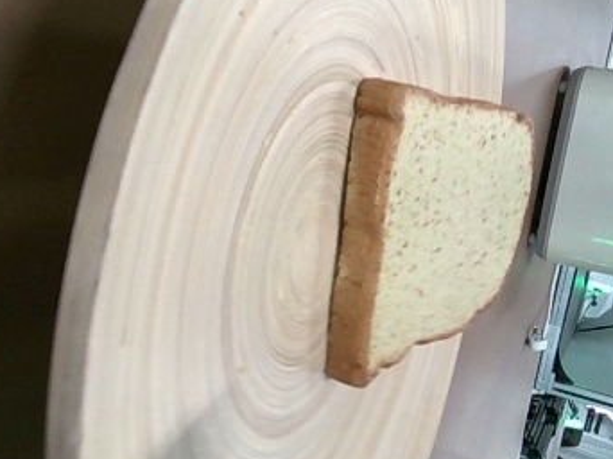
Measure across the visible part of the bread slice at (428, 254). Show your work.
Real size ≈ 10.5 cm
Endpoints: (417, 343), (449, 99)
Size in pixels = √((449 - 417)² + (343 - 99)²) = 246 px
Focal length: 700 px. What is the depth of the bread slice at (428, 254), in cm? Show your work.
Distance = focal length · real size / size in pixels = 700 · 10.5 / 246 = 29.9 cm
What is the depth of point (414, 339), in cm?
30.2
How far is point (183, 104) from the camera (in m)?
0.133
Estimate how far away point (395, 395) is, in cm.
33.6
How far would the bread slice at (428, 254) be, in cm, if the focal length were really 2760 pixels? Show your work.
Distance = focal length · real size / size in pixels = 2760 · 10.5 / 246 = 117.8 cm
